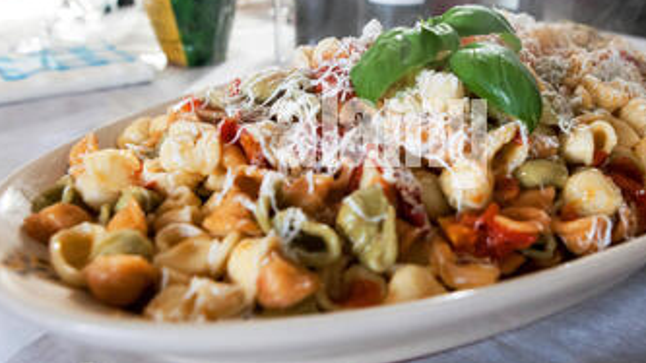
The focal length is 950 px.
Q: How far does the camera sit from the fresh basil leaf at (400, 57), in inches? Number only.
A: 21.7
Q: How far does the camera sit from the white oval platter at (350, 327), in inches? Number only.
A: 16.7
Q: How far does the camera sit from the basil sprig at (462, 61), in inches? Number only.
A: 21.9
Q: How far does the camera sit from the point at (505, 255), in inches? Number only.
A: 19.8
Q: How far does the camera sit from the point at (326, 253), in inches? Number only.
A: 19.4
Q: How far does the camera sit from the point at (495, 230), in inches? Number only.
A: 19.9
